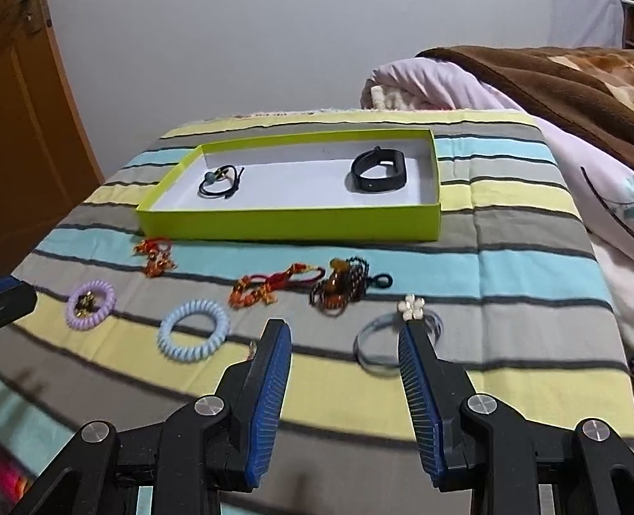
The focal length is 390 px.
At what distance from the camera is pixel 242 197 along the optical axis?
1.278 ft

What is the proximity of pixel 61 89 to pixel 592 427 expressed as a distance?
1234mm

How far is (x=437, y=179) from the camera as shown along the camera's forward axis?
31.4 centimetres

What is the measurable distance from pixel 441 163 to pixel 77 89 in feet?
4.61

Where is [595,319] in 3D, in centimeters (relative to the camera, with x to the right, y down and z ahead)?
(18.0, 4.4, 20.3)

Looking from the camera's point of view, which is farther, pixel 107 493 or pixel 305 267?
pixel 305 267

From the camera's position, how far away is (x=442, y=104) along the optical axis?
635mm

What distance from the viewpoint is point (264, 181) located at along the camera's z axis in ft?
1.35

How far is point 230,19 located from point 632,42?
7.200 feet

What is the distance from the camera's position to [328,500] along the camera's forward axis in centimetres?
16.2

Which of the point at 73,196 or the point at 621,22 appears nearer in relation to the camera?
the point at 73,196

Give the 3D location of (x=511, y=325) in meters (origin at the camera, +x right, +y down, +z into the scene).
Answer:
(0.121, 0.044, 0.219)

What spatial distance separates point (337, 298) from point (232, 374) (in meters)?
0.17

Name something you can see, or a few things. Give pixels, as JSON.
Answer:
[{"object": "silver bangle", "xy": [376, 359]}]

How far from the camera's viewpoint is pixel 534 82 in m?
0.58

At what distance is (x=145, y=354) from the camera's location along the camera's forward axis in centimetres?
25.2

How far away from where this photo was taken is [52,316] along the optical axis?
296mm

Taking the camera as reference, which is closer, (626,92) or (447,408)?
(447,408)
